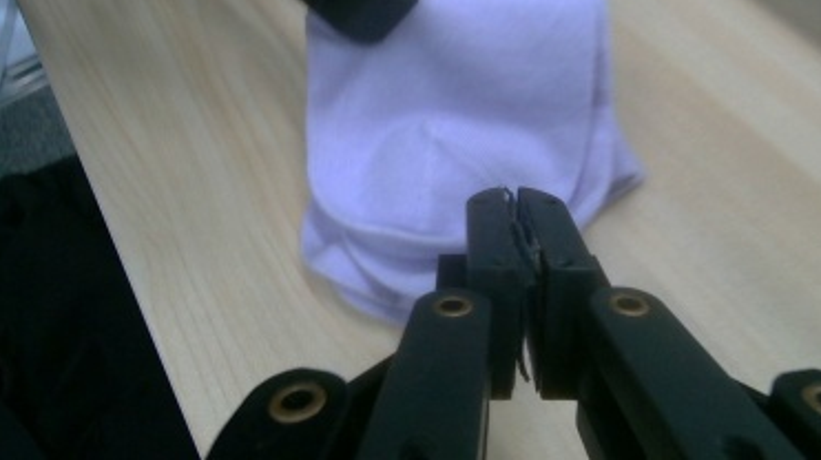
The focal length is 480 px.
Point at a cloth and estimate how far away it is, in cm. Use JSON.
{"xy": [459, 111], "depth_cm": 13.2}
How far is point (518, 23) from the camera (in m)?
0.129
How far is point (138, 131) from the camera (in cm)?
16.7
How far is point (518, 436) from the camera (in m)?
0.122
